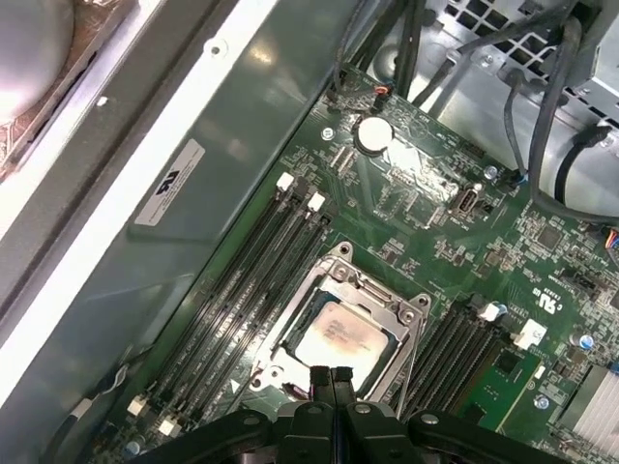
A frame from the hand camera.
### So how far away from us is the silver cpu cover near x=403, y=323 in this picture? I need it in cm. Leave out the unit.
22.1

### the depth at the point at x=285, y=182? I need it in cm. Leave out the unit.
21.1

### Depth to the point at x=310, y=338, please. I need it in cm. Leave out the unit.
21.7

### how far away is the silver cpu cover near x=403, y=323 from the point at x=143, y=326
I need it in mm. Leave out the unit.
144

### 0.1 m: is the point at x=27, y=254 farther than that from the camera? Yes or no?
no

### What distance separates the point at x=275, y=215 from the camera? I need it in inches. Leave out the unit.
8.9

